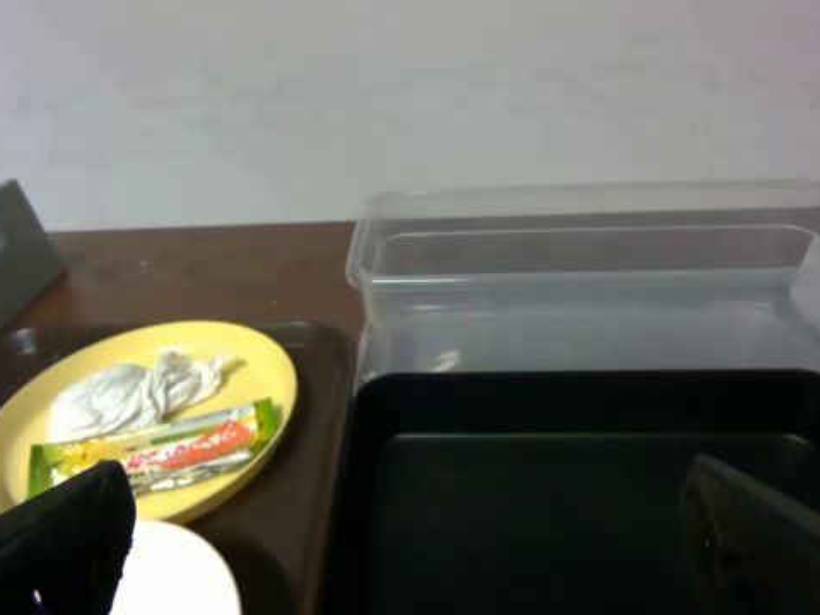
The gripper tips — how far from the yellow plate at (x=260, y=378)? Answer: Roughly 291 mm
